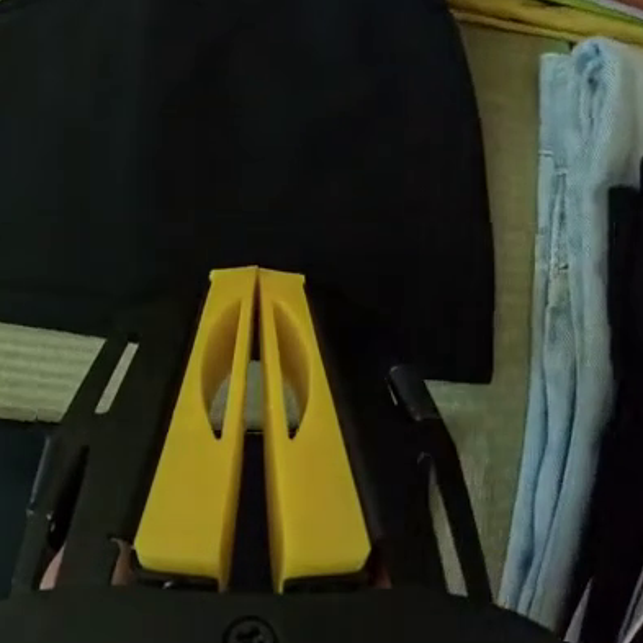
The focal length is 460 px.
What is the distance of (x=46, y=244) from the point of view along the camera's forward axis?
20.0cm

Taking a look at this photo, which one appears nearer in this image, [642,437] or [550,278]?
[642,437]

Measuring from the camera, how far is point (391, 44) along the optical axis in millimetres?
197

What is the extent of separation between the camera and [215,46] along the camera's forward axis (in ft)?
0.673

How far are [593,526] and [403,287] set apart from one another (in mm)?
119

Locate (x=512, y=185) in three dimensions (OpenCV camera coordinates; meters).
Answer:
(0.090, -0.061, 0.198)

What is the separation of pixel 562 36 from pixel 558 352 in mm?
169

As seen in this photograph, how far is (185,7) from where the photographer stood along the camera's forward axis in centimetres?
20.7

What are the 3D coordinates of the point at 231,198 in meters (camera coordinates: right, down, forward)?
(-0.040, -0.055, 0.198)

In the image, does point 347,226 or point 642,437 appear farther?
point 347,226

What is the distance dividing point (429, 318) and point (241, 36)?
168mm

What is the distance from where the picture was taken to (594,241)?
0.156m

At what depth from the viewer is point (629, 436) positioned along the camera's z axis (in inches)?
5.26

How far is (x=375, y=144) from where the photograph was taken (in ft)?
0.646

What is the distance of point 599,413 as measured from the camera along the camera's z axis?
15.3 cm

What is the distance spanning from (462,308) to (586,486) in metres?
0.086

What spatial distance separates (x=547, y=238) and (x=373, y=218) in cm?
7.7

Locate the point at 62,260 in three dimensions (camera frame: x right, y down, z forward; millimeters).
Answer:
(-126, -29, 199)

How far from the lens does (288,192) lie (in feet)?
0.647

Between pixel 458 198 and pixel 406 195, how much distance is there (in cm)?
2.3
